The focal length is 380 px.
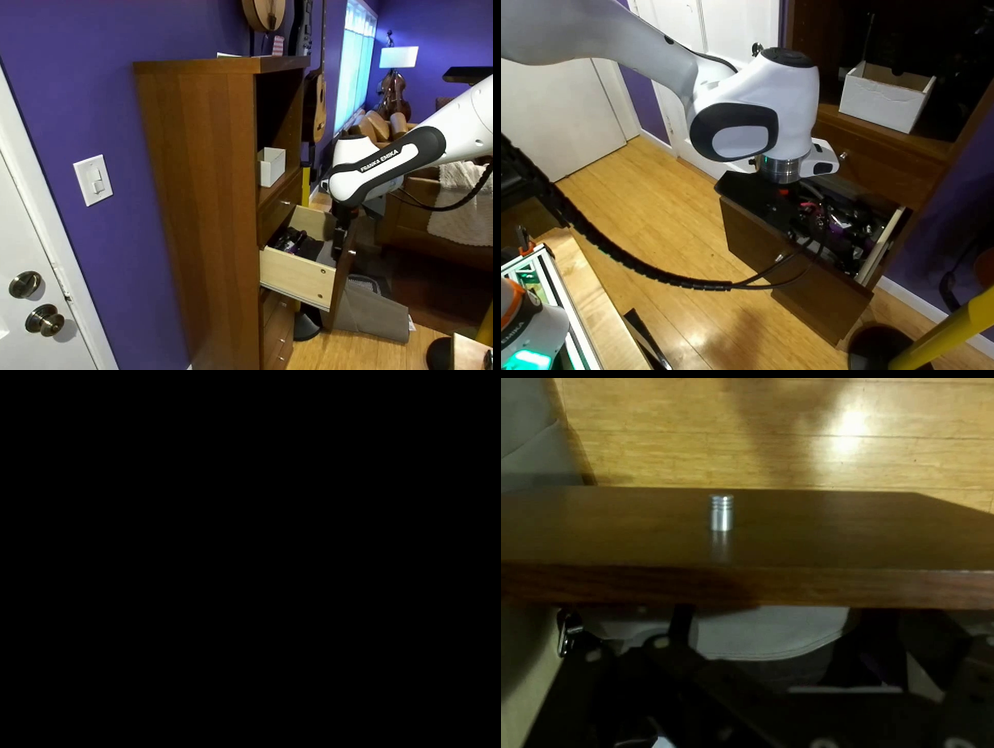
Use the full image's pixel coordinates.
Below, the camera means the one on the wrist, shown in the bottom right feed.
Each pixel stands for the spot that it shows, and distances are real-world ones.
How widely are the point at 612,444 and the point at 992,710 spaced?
109.5cm

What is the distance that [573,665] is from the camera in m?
0.101

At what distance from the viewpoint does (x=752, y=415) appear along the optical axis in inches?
40.38

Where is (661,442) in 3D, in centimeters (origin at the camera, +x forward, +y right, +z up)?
(103.3, -24.0, 33.4)

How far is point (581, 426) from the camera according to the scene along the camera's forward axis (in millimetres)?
1005

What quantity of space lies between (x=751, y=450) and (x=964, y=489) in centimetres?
62.9

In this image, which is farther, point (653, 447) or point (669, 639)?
point (653, 447)

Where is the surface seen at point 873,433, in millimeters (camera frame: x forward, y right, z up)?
(1062, 344, 356)

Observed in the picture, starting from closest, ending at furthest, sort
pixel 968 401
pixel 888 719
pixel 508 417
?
pixel 888 719, pixel 508 417, pixel 968 401

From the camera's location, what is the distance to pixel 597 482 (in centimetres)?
105.9

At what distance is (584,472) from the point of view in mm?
1047

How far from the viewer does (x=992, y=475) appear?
1123 mm

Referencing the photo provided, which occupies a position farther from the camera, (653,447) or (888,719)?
(653,447)

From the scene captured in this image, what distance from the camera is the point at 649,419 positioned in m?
1.011

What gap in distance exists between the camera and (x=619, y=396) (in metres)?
0.987

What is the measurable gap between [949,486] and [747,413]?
0.619 m

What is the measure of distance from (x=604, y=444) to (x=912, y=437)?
0.852 metres
